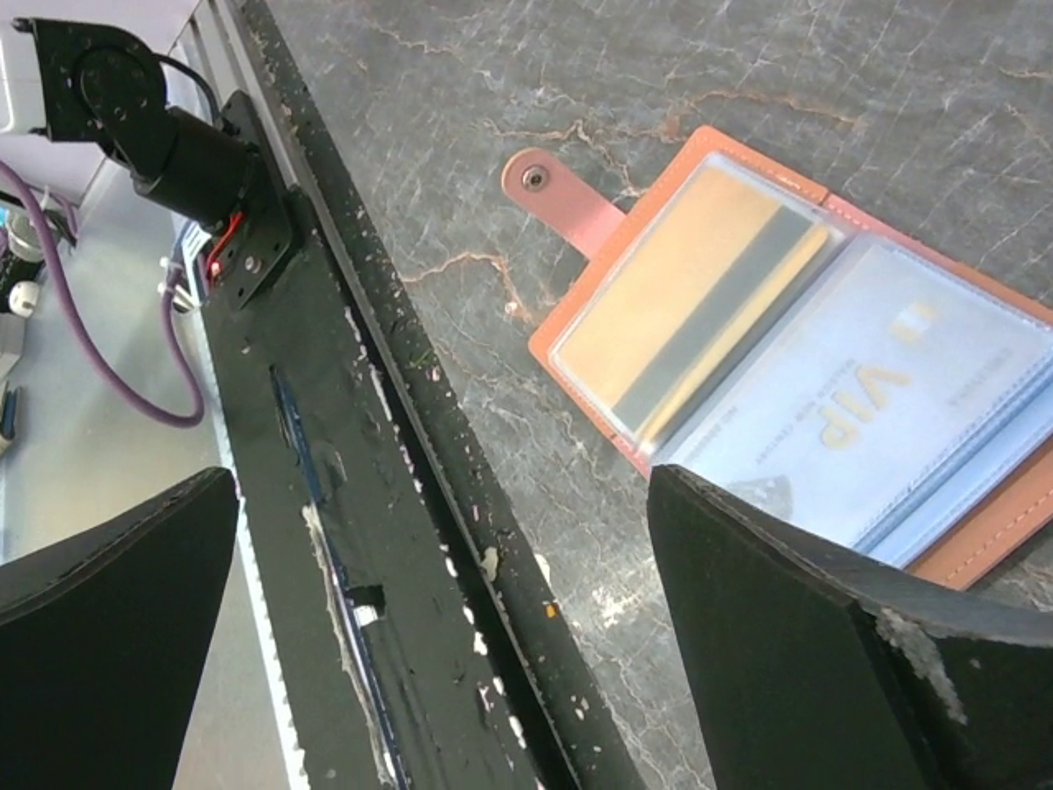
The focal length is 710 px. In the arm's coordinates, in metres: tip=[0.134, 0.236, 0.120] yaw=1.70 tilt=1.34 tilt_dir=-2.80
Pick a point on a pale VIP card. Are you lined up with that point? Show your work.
Pale VIP card: pixel (899, 362)
Spot straight below the gripper: (672, 547)
Error right in the image ≈ 0.075 m
Error up in the image ≈ 0.039 m
Image right, in the arm's axes = (cos(yaw), sin(yaw)) = (cos(1.70), sin(1.70)) = (-0.129, 0.992)
Image up, in the arm's axes = (-sin(yaw), cos(yaw)) = (-0.992, -0.129)
Move = error right · image right + error up · image up = 0.075 · (-0.129, 0.992) + 0.039 · (-0.992, -0.129) = (-0.048, 0.069) m
Goal = tip + move = (0.134, 0.236) + (-0.048, 0.069) = (0.086, 0.305) m
Length of the move = √((-0.048)² + 0.069²) = 0.084 m
Lined up (within 0.02 m)? 0.084 ≥ 0.02, so no
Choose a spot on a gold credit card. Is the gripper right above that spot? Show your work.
Gold credit card: pixel (729, 246)
Spot straight below the gripper: (672, 547)
Error right in the image ≈ 0.036 m
Error up in the image ≈ 0.092 m
Image right, in the arm's axes = (cos(yaw), sin(yaw)) = (cos(1.70), sin(1.70)) = (-0.129, 0.992)
Image up, in the arm's axes = (-sin(yaw), cos(yaw)) = (-0.992, -0.129)
Move = error right · image right + error up · image up = 0.036 · (-0.129, 0.992) + 0.092 · (-0.992, -0.129) = (-0.096, 0.024) m
Goal = tip + move = (0.134, 0.236) + (-0.096, 0.024) = (0.038, 0.260) m
Length of the move = √((-0.096)² + 0.024²) = 0.099 m
Lined up (within 0.02 m)? 0.099 ≥ 0.02, so no
